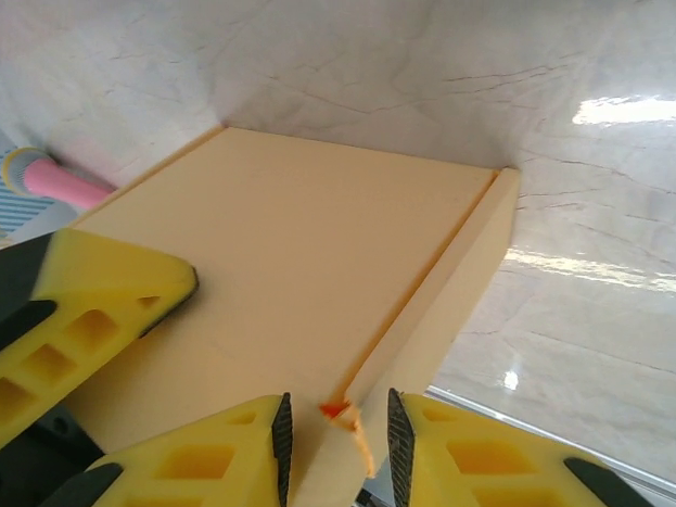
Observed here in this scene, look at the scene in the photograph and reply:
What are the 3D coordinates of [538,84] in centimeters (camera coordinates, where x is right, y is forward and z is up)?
(5.7, 12.1, 4.8)

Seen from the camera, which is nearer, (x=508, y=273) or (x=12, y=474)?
(x=12, y=474)

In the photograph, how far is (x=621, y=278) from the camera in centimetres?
15.0

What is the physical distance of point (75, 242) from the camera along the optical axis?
118 mm

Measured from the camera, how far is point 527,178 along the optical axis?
144 mm

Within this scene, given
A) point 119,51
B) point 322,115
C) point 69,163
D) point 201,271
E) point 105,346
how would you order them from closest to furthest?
point 105,346 < point 201,271 < point 322,115 < point 119,51 < point 69,163

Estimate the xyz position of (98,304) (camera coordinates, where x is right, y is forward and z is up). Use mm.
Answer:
(-61, 106, -13)

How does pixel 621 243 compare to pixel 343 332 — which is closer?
pixel 343 332

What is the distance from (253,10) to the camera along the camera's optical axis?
0.161 metres

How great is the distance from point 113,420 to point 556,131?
14.7cm

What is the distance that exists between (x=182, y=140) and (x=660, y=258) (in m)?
0.248

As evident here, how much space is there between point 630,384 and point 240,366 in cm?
17.2

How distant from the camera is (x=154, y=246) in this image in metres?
0.156

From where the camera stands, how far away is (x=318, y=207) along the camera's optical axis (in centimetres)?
15.2

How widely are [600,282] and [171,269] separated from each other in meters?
0.148

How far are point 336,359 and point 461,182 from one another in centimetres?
7.6

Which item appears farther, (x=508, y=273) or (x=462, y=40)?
(x=508, y=273)

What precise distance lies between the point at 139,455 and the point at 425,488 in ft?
0.142

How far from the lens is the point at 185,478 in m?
0.070

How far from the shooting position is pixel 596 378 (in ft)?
0.638

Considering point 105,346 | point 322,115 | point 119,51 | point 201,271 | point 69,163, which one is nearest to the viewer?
point 105,346

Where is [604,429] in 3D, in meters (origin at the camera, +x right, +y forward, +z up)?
(0.137, 0.219, -0.090)

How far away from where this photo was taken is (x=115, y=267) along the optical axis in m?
0.115
